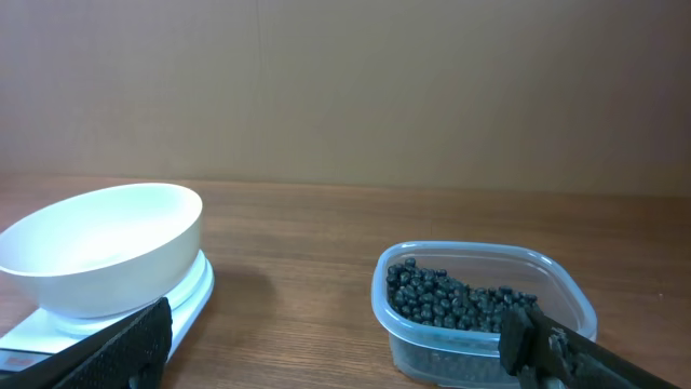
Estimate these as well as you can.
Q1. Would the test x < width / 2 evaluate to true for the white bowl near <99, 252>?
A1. Yes.

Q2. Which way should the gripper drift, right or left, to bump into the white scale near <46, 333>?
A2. Left.

